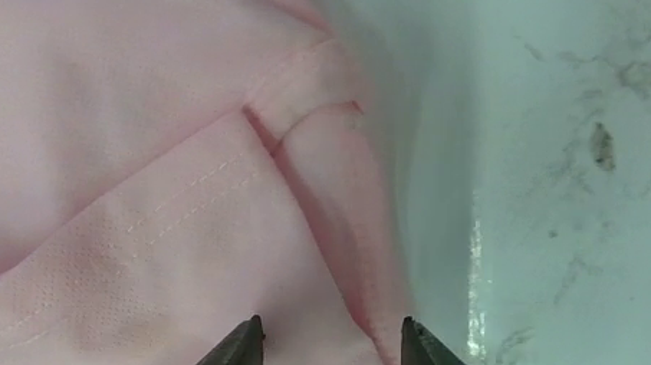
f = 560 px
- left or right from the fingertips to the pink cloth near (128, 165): Left.
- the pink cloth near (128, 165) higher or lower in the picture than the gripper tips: Higher.
